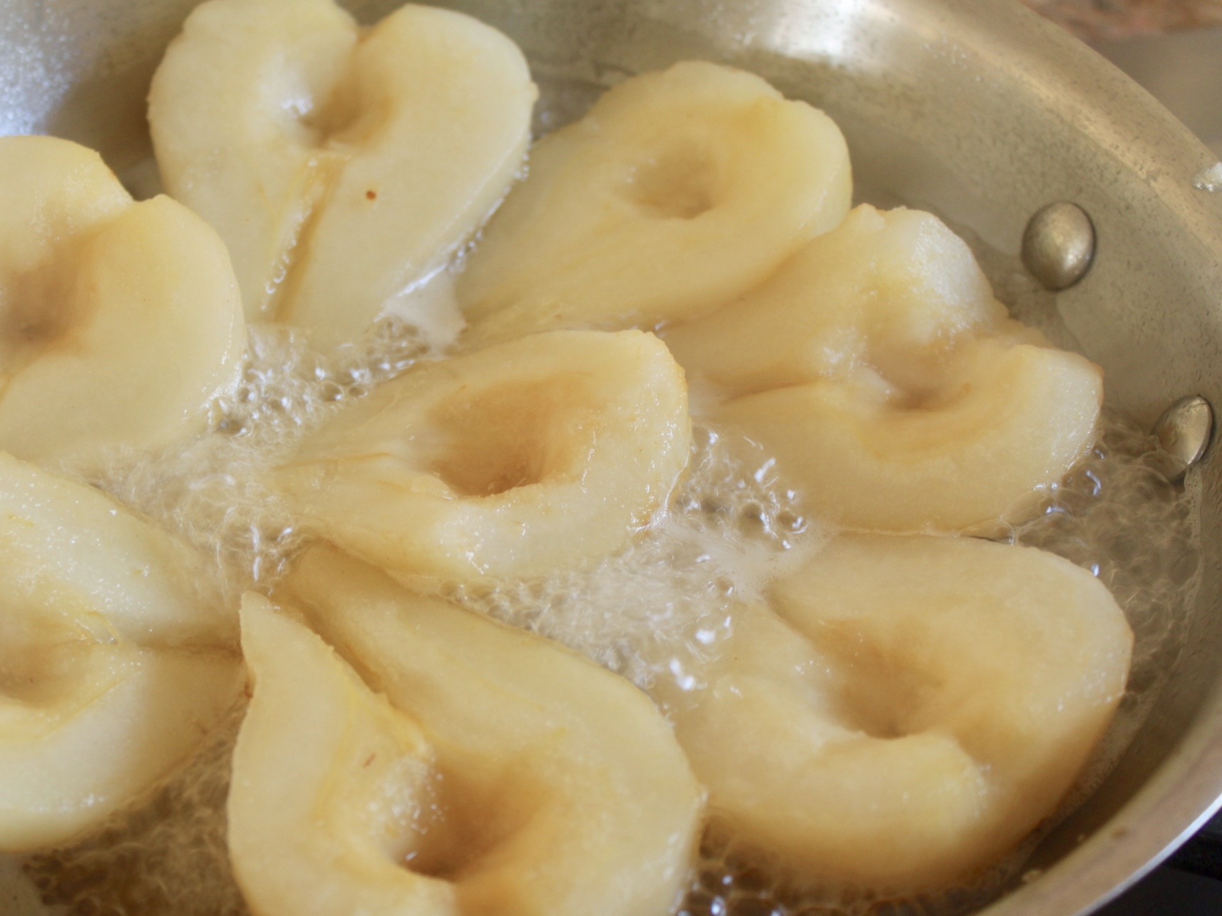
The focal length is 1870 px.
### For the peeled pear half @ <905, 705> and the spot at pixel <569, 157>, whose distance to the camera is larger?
The spot at pixel <569, 157>.

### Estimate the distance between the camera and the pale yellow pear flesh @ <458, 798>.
Roughly 0.296 metres.

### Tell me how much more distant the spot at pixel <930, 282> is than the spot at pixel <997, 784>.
Roughly 0.063 metres.

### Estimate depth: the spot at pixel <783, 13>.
Roughly 0.408 metres.

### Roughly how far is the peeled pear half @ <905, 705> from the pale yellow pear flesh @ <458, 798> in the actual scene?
Roughly 0.077 metres.

